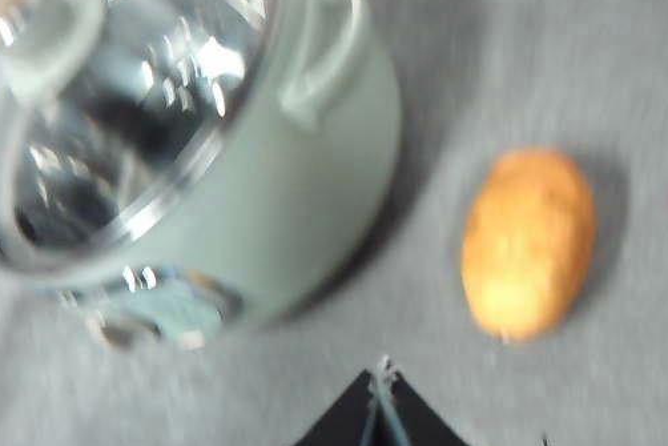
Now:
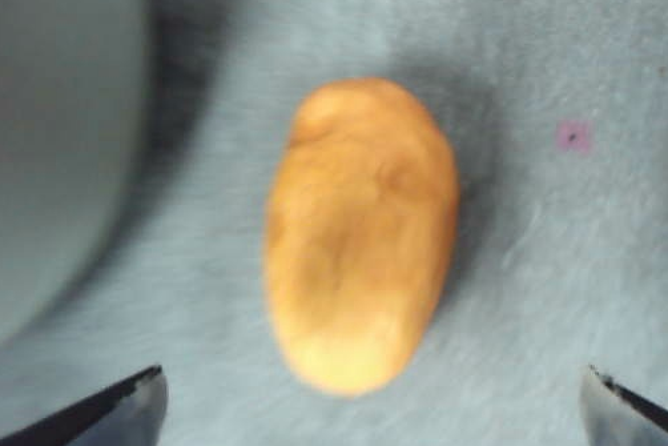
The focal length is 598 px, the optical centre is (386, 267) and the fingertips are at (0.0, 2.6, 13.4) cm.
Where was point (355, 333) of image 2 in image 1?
[520, 279]
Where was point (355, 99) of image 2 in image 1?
[528, 160]
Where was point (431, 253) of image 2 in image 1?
[573, 247]
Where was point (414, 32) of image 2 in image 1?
[571, 138]
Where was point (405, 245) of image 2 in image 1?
[555, 235]
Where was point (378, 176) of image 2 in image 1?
[540, 195]
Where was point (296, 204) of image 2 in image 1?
[487, 211]
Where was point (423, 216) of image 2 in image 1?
[568, 222]
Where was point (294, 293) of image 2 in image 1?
[482, 260]
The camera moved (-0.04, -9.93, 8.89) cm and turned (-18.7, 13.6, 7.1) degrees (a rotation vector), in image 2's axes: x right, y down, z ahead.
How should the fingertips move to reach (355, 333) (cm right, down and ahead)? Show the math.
In image 1: (520, 279)
Lens distortion: small
With the camera's turn undone = (520, 279) rotated by (18.7, -13.6, -7.1) degrees = (366, 71)
Disparity in y = 71 - 333 = -262 px
Pixels from centre = 71 - 267 = -196 px
Depth = (focal length · move down - pixels from centre · move ahead) / disparity = (598 · (-9.93) - (-196) · 8.89) / (-262) = (-5938.14 - (-1742.44)) / (-262) = -4195.7 / (-262) = 16.0 cm
Right of the camera = (x - centre x) · depth / focal length = (355 - 386) · 16.0 / 598 = -0.8 cm
Down from the camera = (y - centre y) · depth / focal length = (333 - 267) · 16.0 / 598 = 1.8 cm
Offset = (right, down, depth) - fingertips = (-0.8, 1.8, 16.0) - (0.0, 2.6, 13.4) = (-0.8, -0.8, 2.6) cm
Between the fingers? no
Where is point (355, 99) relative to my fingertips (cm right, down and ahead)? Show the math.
In image 1: (528, 160)
Lens distortion: small
With the camera's turn undone = (528, 160) rotated by (18.7, -13.6, -7.1) degrees = (362, -67)
Disparity in y = -67 - 99 = -166 px
Pixels from centre = -67 - 267 = -334 px
Depth = (focal length · move down - pixels from centre · move ahead) / disparity = (598 · (-9.93) - (-334) · 8.89) / (-166) = (-5938.14 - (-2969.26)) / (-166) = -2968.88 / (-166) = 17.9 cm
Right of the camera = (x - centre x) · depth / focal length = (355 - 386) · 17.9 / 598 = -0.9 cm
Down from the camera = (y - centre y) · depth / focal length = (99 - 267) · 17.9 / 598 = -5.0 cm
Offset = (right, down, depth) - fingertips = (-0.9, -5.0, 17.9) - (0.0, 2.6, 13.4) = (-0.9, -7.6, 4.5) cm
Between the fingers? no
